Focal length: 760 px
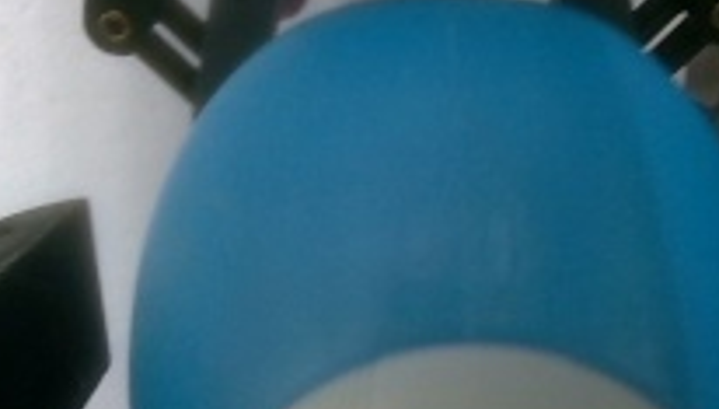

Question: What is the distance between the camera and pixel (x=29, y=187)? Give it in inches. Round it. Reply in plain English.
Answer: The camera is separated from pixel (x=29, y=187) by 10 inches.

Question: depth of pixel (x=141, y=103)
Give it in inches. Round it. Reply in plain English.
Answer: The distance between the camera and pixel (x=141, y=103) comes out to 10 inches.

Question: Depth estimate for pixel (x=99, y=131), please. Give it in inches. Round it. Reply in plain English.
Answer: In this image, the depth of pixel (x=99, y=131) is roughly 10 inches.

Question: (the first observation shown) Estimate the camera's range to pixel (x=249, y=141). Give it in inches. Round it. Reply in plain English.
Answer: From the look of it, pixel (x=249, y=141) is 4 inches from the camera.

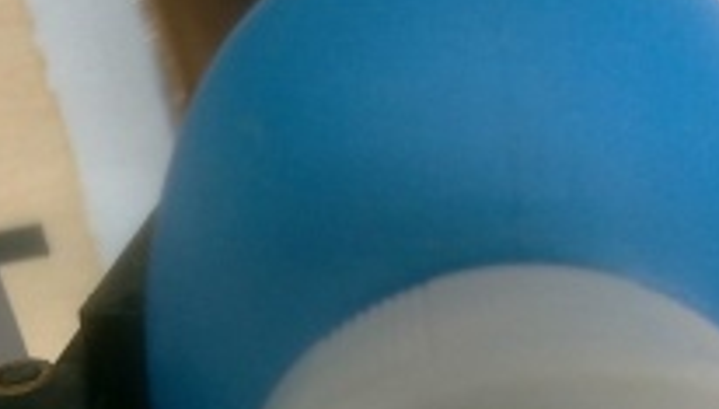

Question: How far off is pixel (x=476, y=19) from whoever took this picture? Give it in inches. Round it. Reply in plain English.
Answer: Looking through the camera, pixel (x=476, y=19) is about 3 inches away.

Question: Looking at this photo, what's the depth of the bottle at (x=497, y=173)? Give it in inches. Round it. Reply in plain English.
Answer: The camera sees the bottle at (x=497, y=173) at a depth of 3 inches.

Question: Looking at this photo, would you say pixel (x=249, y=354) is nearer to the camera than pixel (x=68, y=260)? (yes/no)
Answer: Yes

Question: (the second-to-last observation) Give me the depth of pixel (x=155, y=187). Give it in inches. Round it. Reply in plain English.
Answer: From the look of it, pixel (x=155, y=187) is 10 inches from the camera.

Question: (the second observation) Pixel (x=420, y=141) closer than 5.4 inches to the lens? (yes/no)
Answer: Yes

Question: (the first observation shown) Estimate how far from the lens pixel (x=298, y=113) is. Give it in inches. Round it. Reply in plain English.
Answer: Pixel (x=298, y=113) appears at a camera distance of 4 inches.

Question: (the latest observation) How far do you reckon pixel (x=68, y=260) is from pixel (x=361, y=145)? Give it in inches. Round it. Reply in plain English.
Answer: Measured point to point, pixel (x=68, y=260) and pixel (x=361, y=145) are 18 inches apart.

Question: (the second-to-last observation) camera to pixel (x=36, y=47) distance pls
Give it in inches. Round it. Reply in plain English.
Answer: The estimated depth of pixel (x=36, y=47) from the camera is 10 inches.

